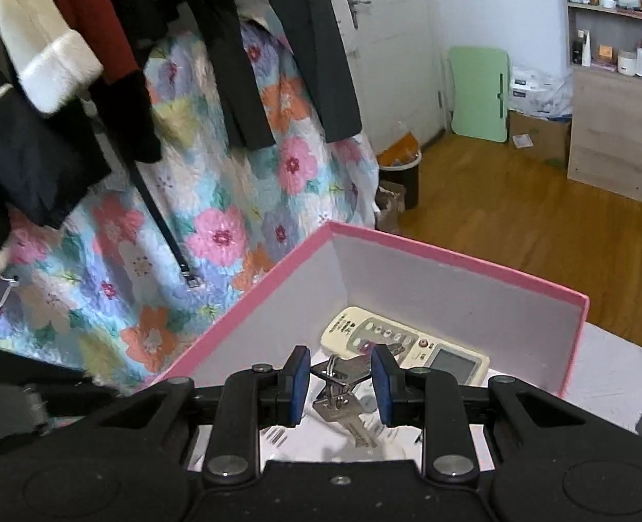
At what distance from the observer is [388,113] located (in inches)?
72.72

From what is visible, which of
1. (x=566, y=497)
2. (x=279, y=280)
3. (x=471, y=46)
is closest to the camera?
(x=566, y=497)

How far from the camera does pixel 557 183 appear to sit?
1.657 m

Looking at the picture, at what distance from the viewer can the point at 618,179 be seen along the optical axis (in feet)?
4.717

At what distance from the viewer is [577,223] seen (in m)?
1.404

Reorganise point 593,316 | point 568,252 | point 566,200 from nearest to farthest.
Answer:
point 593,316 → point 568,252 → point 566,200

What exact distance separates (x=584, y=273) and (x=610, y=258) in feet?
0.560

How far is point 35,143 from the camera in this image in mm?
394

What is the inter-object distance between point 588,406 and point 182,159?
819 millimetres

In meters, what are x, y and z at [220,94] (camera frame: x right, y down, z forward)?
(-0.255, -0.416, 0.872)

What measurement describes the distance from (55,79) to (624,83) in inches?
76.11

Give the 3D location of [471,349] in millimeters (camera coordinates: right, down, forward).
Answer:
(121, 72, 287)

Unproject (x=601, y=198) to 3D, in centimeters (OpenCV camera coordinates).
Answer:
(136.6, -31.6, 148.5)

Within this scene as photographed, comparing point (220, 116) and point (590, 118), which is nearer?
point (220, 116)

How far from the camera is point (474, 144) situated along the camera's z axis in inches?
83.97

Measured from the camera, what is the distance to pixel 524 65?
1704 millimetres

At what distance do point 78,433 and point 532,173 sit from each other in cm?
212.4

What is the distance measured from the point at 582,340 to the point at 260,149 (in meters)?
0.845

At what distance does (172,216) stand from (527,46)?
1965 millimetres

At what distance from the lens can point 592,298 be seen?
111.0cm

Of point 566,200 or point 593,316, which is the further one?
point 566,200

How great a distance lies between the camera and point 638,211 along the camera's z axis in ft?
4.438

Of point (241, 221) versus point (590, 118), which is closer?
point (241, 221)
